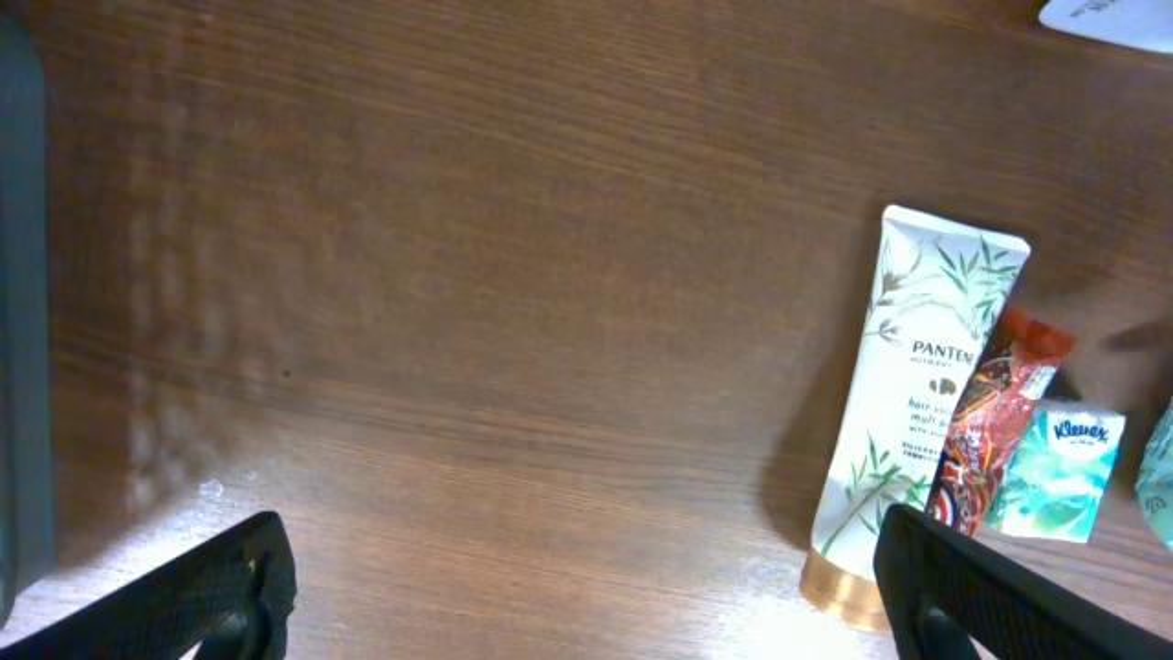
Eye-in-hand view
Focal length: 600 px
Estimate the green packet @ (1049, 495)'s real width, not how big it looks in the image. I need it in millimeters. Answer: 50 millimeters
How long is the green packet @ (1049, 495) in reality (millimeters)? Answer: 77 millimeters
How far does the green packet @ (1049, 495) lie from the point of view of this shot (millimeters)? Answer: 313 millimeters
